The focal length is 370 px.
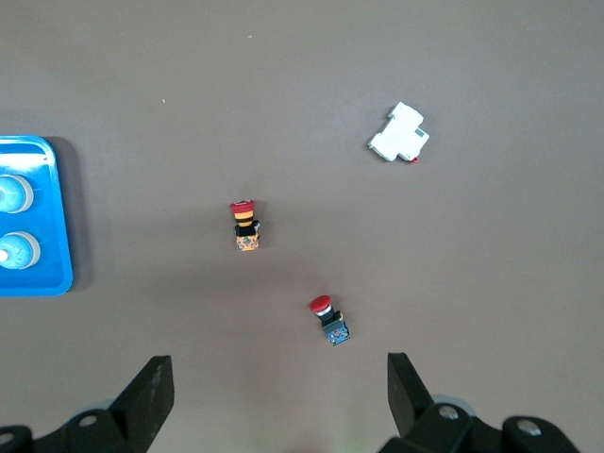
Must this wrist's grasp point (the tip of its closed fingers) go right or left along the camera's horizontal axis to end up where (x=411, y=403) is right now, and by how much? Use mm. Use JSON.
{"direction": "right", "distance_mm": 45}

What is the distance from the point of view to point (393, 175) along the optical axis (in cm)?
58.0

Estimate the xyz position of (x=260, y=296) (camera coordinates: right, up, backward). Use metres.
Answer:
(-0.076, -0.118, -0.627)

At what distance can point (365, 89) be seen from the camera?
55.8 cm

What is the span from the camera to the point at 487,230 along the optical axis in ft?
1.94

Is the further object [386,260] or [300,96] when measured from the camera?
[386,260]

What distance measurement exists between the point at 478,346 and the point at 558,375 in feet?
0.50

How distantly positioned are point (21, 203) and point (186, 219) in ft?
0.87

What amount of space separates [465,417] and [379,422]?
0.64 m

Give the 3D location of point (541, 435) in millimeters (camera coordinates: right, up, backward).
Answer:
(60, -53, -92)

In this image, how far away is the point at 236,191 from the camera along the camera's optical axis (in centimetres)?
59.5

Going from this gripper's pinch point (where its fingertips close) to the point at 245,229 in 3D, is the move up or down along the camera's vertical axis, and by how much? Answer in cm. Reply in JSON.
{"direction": "up", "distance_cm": 5.7}

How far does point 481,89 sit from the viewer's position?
21.69 inches

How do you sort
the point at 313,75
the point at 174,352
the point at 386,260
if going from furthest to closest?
the point at 174,352, the point at 386,260, the point at 313,75

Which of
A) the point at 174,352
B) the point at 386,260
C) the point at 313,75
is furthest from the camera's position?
the point at 174,352

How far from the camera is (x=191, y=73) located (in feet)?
1.85

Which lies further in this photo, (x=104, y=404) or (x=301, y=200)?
(x=104, y=404)

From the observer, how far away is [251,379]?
0.66m

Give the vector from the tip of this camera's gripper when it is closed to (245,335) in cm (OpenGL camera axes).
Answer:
(-9.2, -12.9, -47.8)

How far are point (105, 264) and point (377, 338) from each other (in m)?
0.49

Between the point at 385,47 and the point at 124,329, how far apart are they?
0.64m

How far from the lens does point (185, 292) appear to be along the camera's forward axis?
63.1cm

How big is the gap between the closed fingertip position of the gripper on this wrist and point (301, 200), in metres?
0.44

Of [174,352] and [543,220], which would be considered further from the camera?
[174,352]

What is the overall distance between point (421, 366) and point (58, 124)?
734mm

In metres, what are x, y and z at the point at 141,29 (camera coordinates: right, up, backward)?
(-0.250, 0.304, -0.555)

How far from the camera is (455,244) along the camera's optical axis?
1.958 ft
